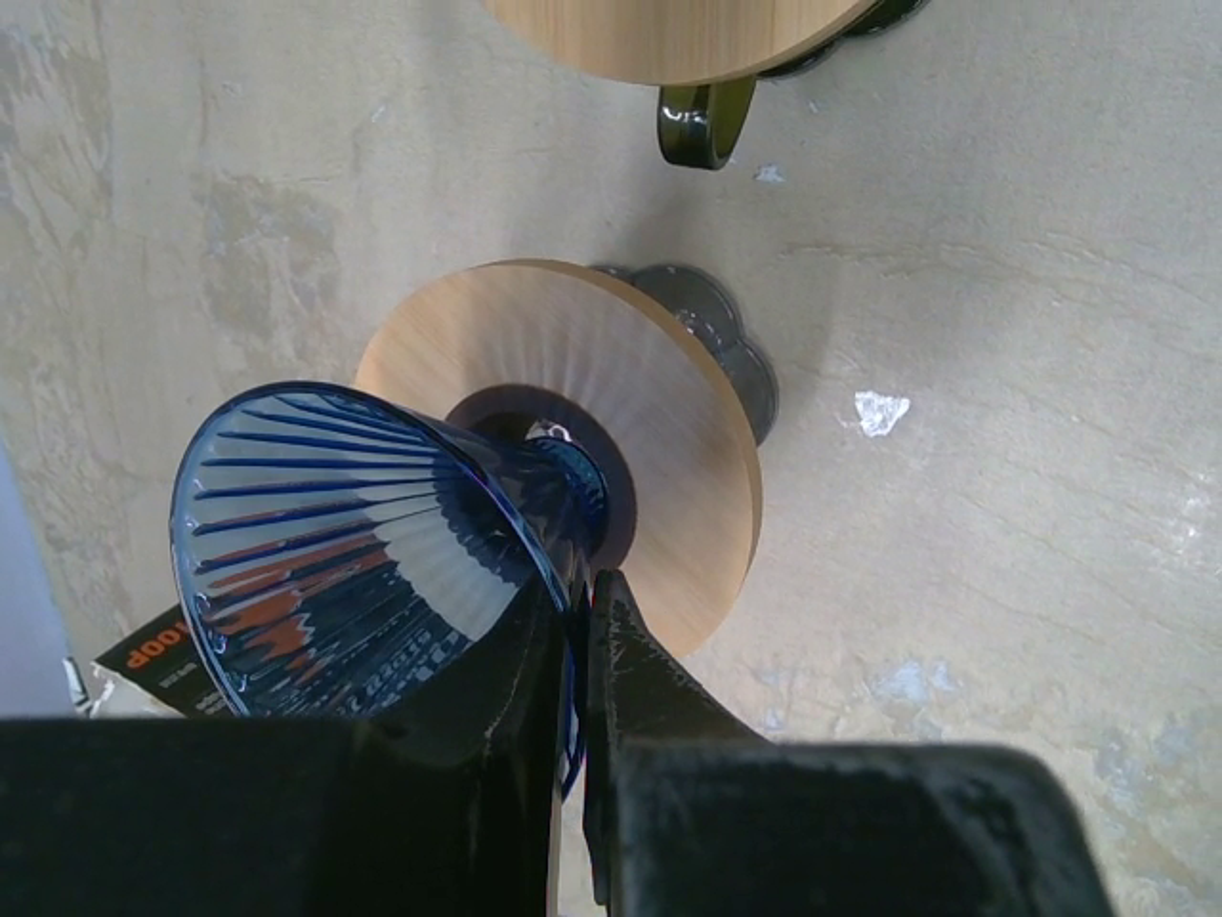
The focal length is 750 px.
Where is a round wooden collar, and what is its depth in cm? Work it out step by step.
Pixel: (569, 333)
Opposite edges: (434, 284), (753, 552)
Size in the image = √((753 − 434)² + (552 − 284)²) = 417 px
Real size ≈ 10.3 cm
Distance from the camera = focal length × real size ÷ size in the image = 750 × 10.3 ÷ 417 = 18.5 cm
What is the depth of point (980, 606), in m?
0.262
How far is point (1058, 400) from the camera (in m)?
0.227
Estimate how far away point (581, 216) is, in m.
0.264
